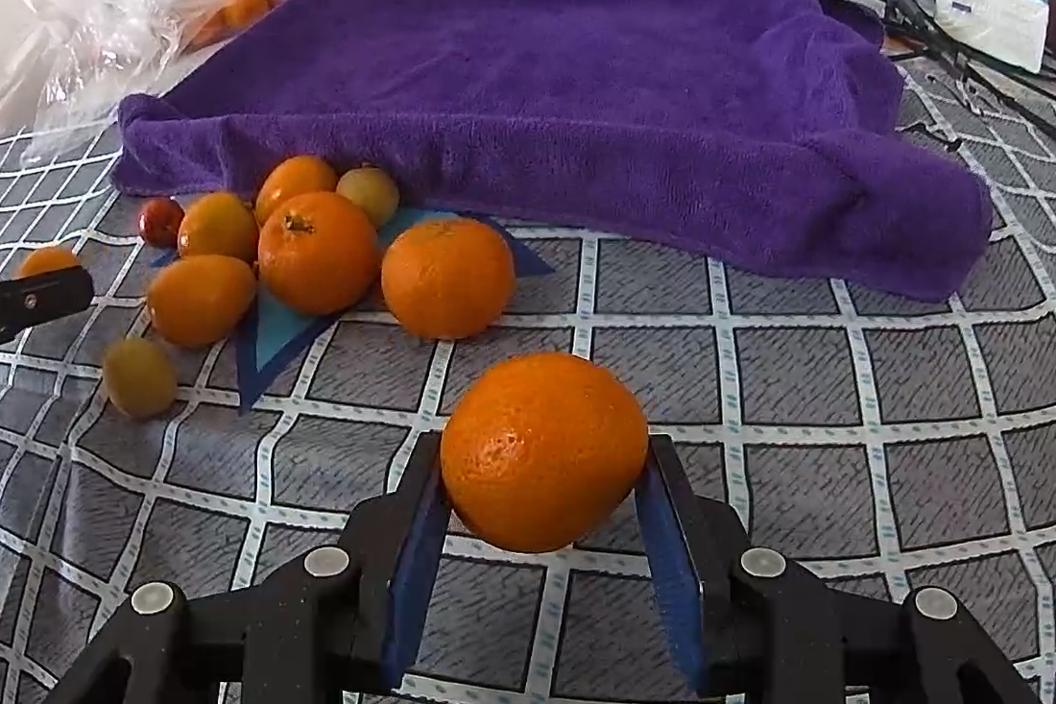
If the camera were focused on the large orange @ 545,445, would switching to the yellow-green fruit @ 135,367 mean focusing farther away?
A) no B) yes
B
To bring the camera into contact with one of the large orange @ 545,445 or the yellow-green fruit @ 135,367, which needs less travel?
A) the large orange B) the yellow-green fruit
A
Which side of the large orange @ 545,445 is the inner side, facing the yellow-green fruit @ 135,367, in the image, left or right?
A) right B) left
B
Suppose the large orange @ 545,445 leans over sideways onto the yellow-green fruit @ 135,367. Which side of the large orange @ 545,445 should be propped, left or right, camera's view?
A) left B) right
A
